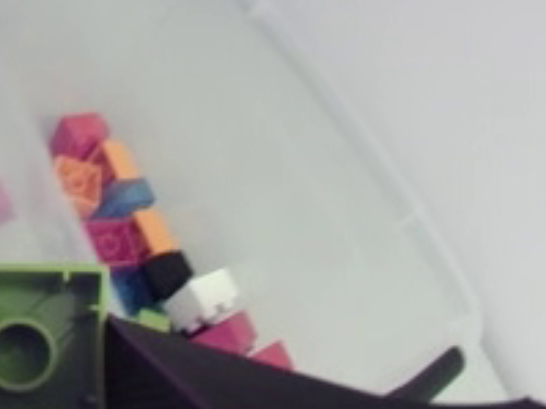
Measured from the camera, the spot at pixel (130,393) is 8.5 centimetres away.
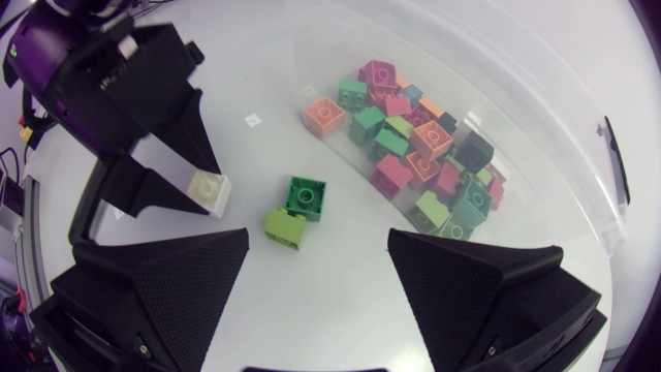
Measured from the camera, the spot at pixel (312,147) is 25.1 centimetres away.
